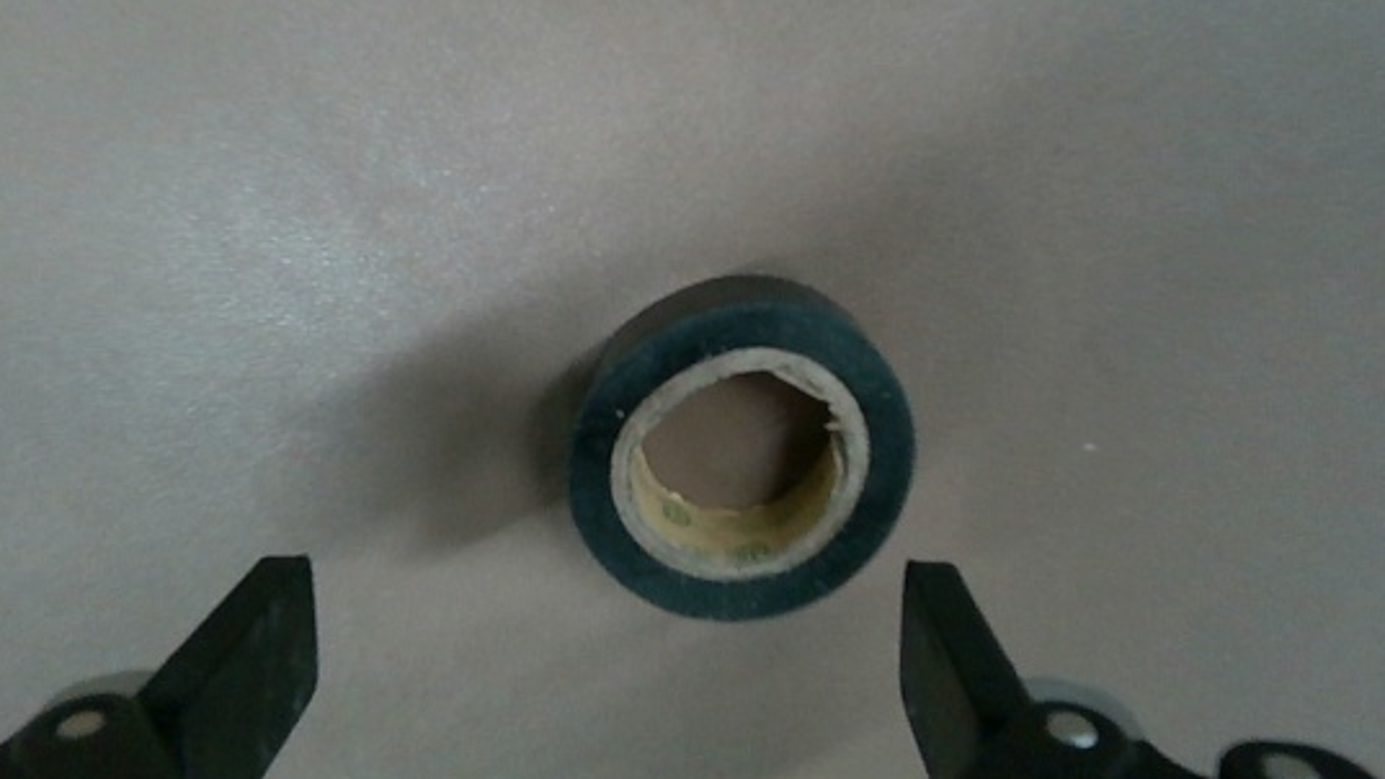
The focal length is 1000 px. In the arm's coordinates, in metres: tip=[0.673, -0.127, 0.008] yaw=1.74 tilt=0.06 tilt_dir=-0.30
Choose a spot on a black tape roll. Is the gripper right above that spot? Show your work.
Black tape roll: at (700, 561)
Going straight down, the gripper lands at: (614, 592)
Gap right in the image ≈ 0.016 m
Gap up in the image ≈ 0.014 m
Image right, in the arm's axes = (cos(yaw), sin(yaw)) = (cos(1.74), sin(1.74)) = (-0.168, 0.986)
Image up, in the arm's axes = (-sin(yaw), cos(yaw)) = (-0.986, -0.168)
Move = gap right · image right + gap up · image up = 0.016 · (-0.168, 0.986) + 0.014 · (-0.986, -0.168) = (-0.016, 0.013) m
Target = tip + move = (0.673, -0.127) + (-0.016, 0.013) = (0.657, -0.114) m
Distance to move = √((-0.016)² + 0.013²) = 0.021 m
Lined up (within 0.02 m)? 0.021 ≥ 0.02, so no
